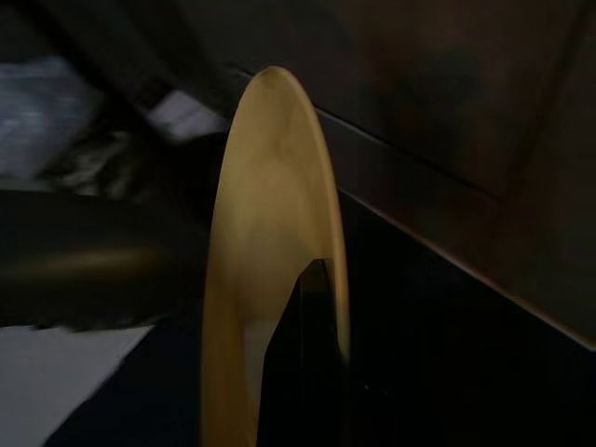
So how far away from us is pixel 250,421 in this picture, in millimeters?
191 millimeters or so.

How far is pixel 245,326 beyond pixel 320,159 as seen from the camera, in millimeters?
I'd say 117 millimeters.

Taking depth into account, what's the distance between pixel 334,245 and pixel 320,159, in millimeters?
Somewhere around 23 millimeters.

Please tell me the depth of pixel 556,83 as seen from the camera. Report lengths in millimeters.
It's 234 millimeters away.

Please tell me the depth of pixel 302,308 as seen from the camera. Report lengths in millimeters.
Close to 85 millimeters.

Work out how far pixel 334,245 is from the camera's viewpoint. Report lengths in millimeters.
Around 82 millimeters.

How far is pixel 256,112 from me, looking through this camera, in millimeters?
Approximately 170 millimeters.

